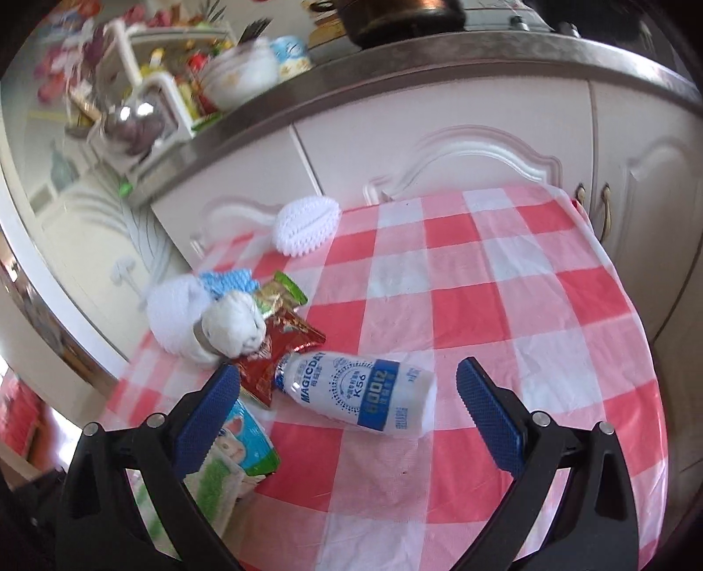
**Question:** What is the depth value of the spot at pixel column 454, row 269?
(A) 218mm (B) 991mm (C) 464mm (D) 2114mm
**Answer:** A

**Question:** Which is further into the scene, the spot at pixel column 348, row 130 or the spot at pixel column 462, row 461?
(A) the spot at pixel column 348, row 130 (B) the spot at pixel column 462, row 461
**Answer:** A

**Question:** Depth estimate for the spot at pixel column 361, row 430, please.
(A) 272mm (B) 80mm (C) 148mm
**Answer:** C

